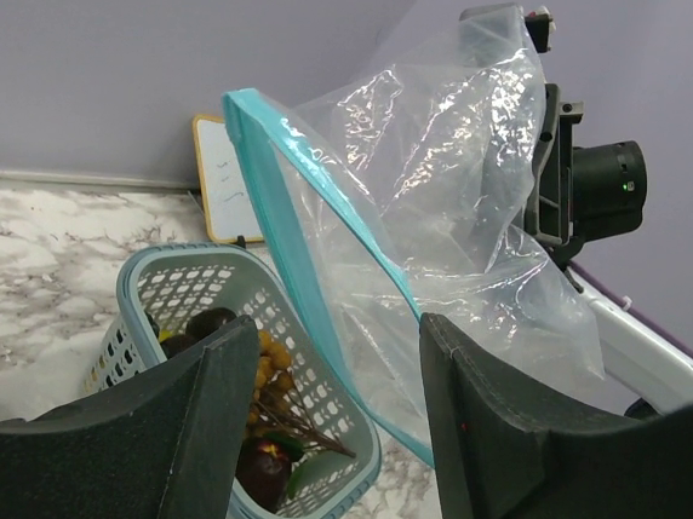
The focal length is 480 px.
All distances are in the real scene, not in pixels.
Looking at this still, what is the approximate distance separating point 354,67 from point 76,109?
0.513 m

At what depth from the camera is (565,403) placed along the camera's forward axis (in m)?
0.077

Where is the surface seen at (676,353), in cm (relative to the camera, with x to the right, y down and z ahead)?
(28.7, 8.2, 39.9)

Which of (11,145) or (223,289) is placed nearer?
(223,289)

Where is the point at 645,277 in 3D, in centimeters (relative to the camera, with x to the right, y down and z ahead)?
(46.2, 2.8, 71.5)

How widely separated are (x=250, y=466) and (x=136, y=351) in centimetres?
16.4

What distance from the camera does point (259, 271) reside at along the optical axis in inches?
22.14

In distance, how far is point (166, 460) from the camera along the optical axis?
7.8 cm

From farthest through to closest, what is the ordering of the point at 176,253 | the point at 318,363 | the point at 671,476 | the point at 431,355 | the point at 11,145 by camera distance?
the point at 11,145 > the point at 318,363 > the point at 176,253 > the point at 431,355 > the point at 671,476

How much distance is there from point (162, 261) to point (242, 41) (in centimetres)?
41.3

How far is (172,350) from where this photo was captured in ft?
1.600

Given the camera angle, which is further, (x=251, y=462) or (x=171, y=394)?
(x=251, y=462)

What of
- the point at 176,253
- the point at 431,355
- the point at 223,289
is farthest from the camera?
the point at 223,289

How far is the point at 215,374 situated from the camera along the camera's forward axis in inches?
4.04

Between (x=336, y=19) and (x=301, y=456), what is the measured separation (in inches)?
26.82

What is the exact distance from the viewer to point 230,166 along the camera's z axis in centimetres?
83.6

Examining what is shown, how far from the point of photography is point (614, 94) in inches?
28.00

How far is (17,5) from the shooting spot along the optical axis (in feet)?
1.625

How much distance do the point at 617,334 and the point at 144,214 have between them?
2.190ft

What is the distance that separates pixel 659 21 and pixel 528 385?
2.664 feet

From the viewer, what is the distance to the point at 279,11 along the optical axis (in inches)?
28.02

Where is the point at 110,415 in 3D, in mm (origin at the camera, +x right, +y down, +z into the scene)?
(-35, 23, 71)

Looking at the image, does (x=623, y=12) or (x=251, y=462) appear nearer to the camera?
(x=251, y=462)
